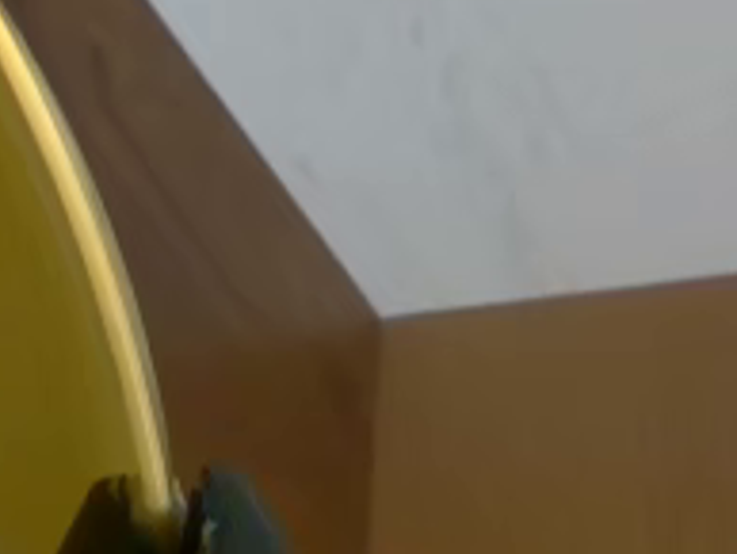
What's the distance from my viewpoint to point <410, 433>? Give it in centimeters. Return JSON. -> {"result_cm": 91.6}
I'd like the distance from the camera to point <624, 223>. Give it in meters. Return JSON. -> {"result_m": 0.861}
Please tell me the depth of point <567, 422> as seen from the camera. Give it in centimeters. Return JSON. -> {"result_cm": 88.8}
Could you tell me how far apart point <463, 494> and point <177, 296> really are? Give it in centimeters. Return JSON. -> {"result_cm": 29.5}
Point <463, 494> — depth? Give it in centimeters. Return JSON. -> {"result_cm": 87.9}
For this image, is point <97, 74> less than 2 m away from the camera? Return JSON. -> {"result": true}
